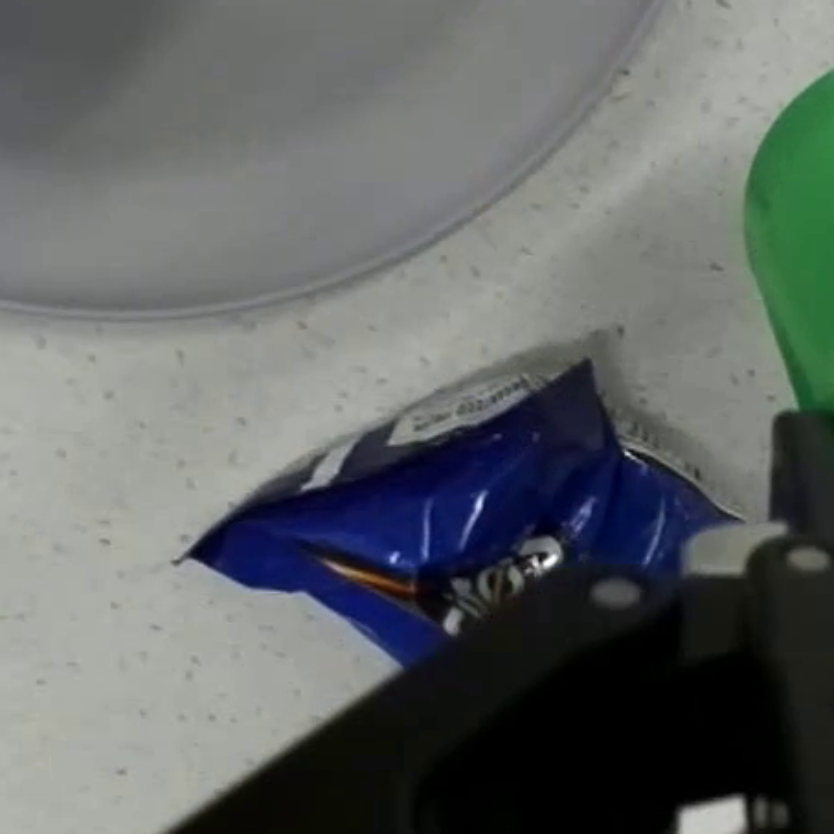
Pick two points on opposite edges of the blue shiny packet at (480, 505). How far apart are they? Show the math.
True span ≈ 10.6 cm
Edge pixels: (251, 589), (646, 445)
Span in pixels = √((646 − 251)² + (589 − 445)²) = 420 px
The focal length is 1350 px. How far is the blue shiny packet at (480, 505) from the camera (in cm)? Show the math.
Depth = focal length × true span / span in pixels = 1350 × 10.6 / 420 = 34.1 cm
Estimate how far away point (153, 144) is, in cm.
30.6
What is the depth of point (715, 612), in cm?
12.9
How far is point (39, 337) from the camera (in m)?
0.33
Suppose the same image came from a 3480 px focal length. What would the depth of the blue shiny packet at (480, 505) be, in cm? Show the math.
Depth = focal length × true span / span in pixels = 3480 × 10.6 / 420 = 87.8 cm
